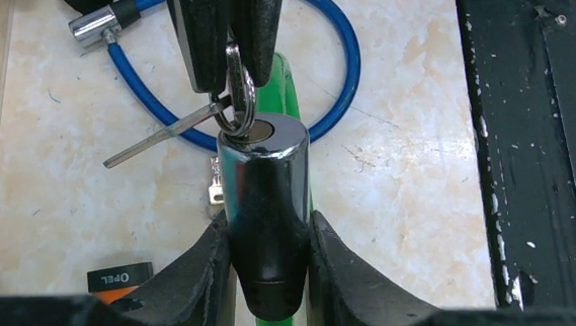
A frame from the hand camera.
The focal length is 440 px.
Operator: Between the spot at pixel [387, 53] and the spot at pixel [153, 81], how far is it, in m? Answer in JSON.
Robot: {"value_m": 0.207}
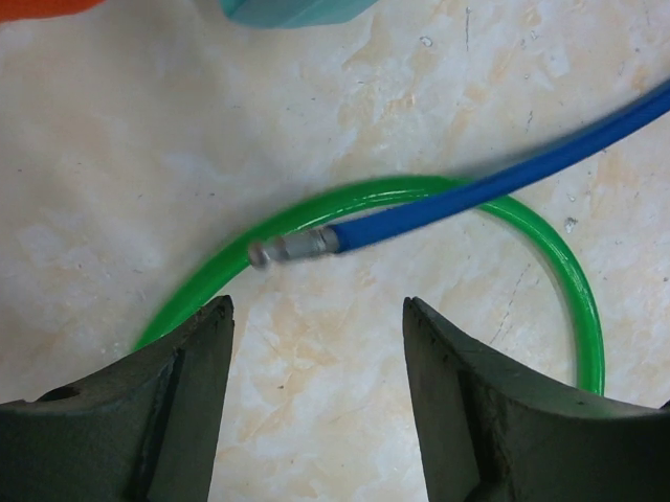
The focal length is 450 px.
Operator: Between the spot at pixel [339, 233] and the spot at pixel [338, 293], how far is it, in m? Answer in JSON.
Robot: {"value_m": 0.030}
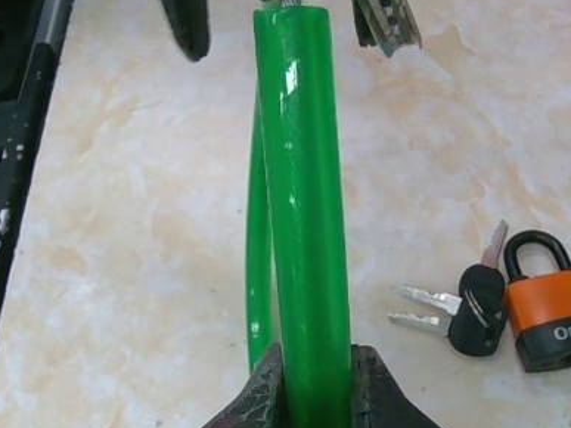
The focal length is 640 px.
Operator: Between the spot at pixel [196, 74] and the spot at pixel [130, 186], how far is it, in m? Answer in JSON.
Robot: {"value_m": 0.087}
